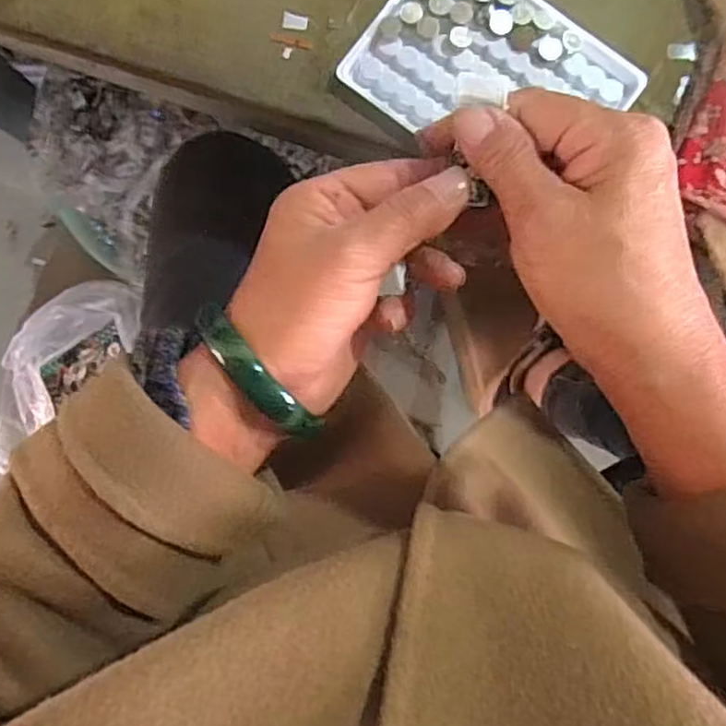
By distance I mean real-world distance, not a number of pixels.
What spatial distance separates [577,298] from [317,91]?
18.3cm

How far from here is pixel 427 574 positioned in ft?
0.747

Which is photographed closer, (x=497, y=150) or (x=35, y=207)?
(x=497, y=150)

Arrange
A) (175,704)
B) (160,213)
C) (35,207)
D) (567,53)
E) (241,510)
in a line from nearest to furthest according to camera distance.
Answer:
(175,704) < (241,510) < (567,53) < (160,213) < (35,207)

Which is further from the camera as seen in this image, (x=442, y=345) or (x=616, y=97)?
(x=442, y=345)

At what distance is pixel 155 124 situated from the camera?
72.3 cm

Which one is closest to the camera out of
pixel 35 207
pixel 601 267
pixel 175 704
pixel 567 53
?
pixel 175 704

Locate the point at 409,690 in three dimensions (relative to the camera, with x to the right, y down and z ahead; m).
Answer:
(0.013, 0.096, 0.201)

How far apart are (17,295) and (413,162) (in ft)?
3.159

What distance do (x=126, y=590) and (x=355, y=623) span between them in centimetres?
8.8

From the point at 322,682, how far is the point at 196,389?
108mm

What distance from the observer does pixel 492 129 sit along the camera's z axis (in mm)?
249

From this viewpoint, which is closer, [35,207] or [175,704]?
[175,704]

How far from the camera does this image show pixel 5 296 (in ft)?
3.405

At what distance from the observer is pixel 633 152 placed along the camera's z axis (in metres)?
0.228

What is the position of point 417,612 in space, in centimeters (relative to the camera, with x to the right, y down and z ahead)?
(1.7, 8.0, 21.8)

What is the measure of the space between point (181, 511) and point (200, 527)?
0.036 feet

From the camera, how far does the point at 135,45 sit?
332 mm

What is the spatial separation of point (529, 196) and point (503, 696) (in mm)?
163

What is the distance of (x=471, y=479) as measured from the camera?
1.281 ft

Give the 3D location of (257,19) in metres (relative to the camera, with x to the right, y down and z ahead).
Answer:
(-0.055, -0.179, 0.332)

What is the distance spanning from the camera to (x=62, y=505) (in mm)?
240

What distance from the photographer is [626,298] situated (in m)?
0.226
